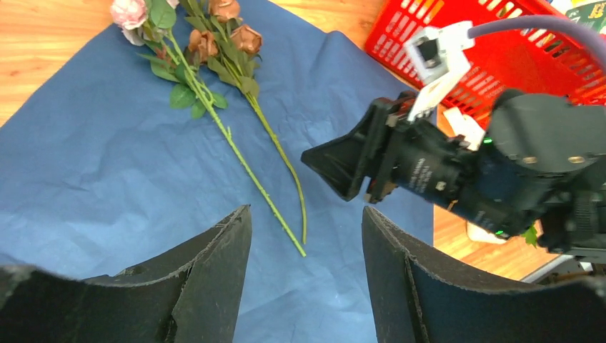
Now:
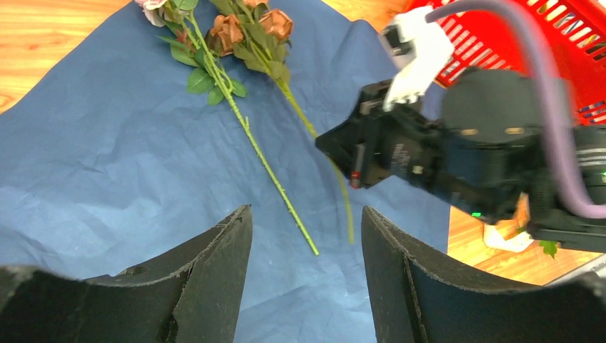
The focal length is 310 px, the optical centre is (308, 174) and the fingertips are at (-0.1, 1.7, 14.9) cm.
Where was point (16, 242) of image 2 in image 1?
[2, 264]
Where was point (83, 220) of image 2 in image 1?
[70, 238]
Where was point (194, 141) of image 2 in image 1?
[178, 156]
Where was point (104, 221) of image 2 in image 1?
[92, 238]
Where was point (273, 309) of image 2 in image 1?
[264, 314]
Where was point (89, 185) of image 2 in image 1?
[76, 203]
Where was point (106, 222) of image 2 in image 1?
[94, 239]
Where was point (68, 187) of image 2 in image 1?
[55, 207]
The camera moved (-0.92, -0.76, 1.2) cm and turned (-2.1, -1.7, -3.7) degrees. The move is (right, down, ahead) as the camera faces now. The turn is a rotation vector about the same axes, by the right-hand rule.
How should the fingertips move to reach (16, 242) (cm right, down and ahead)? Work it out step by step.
In image 1: (2, 264)
Lens distortion: small, but there's too little parallax to triangulate reliably
Estimated depth ≈ 25.3 cm
Right of the camera ≈ -24.2 cm
Down from the camera ≈ 5.6 cm
From the fingertips = (right, down, depth) − fingertips = (-24.2, 5.6, 25.3) − (-0.1, 1.7, 14.9) = (-24.1, 3.9, 10.4) cm
Is that point where the fingertips would close? no
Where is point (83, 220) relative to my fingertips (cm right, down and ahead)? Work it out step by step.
In image 1: (70, 238)
Lens distortion: small
With the camera's turn undone = (70, 238) rotated by (2.1, 1.7, 3.7) degrees = (82, 210)
Disparity in y = 210 − 220 = -10 px
Pixels from centre = 210 − 174 = 36 px
Depth = (focal length × move down − pixels from centre × move ahead) / disparity = (310 × (-0.76) − 36 × 1.2) / (-10) = (-235.6 − 43.2) / (-10) = -278.8 / (-10) = 27.9 cm
Right of the camera ≈ -20.6 cm
Down from the camera ≈ 4.2 cm
From the fingertips = (right, down, depth) − fingertips = (-20.6, 4.2, 27.9) − (-0.1, 1.7, 14.9) = (-20.5, 2.5, 13.0) cm
Is that point where the fingertips would close? no
